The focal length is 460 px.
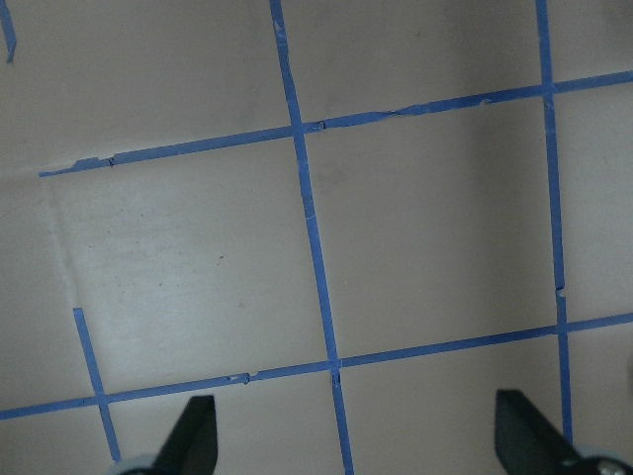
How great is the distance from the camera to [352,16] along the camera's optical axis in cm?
41.6

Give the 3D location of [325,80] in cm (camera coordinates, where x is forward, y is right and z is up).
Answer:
(42.6, 0.7, 14.5)

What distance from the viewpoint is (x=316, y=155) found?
17.23 inches

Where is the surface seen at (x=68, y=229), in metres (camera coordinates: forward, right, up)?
(0.447, -0.243, 0.008)

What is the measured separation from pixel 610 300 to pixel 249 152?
393 millimetres

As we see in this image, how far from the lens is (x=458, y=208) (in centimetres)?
44.9

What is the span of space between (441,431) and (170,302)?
1.038ft

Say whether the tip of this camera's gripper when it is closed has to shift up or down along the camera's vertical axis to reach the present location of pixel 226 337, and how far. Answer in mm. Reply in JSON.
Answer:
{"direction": "down", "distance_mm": 45}

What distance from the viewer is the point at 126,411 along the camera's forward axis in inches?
19.00

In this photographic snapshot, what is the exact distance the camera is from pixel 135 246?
452 millimetres

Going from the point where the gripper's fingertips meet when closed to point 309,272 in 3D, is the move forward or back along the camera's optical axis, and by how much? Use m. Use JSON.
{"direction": "forward", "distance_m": 0.298}

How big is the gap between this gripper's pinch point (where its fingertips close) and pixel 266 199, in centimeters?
30.6

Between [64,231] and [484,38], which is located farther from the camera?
[64,231]

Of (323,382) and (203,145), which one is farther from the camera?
(323,382)

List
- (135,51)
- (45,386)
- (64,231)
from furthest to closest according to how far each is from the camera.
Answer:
(45,386) → (64,231) → (135,51)

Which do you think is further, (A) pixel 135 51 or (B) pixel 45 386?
(B) pixel 45 386

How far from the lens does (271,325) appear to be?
0.468 m

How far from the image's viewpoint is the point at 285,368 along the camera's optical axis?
1.565 ft

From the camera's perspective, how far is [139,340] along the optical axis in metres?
0.469

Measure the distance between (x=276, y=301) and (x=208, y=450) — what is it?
1.076 feet

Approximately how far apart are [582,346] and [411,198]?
24.0 centimetres

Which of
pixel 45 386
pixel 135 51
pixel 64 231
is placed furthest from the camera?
pixel 45 386

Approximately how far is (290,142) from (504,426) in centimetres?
34.2

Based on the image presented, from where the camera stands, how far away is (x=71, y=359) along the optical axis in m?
0.471

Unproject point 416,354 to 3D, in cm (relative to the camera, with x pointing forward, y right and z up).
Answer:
(47.7, 10.2, -12.1)

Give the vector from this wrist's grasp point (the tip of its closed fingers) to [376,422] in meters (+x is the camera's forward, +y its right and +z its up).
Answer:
(0.330, 0.050, -0.139)

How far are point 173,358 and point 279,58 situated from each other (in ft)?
1.030
